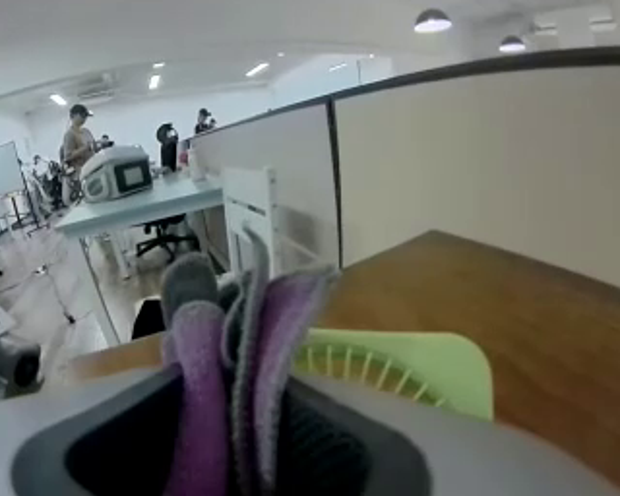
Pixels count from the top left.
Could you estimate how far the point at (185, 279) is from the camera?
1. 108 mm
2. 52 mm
1.
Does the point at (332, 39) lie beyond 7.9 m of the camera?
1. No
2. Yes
1.
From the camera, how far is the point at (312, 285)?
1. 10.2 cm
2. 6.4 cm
1.
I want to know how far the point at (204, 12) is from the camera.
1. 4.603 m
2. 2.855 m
2.
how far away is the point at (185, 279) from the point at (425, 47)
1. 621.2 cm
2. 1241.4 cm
1.
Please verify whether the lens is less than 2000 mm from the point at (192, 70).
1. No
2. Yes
1.
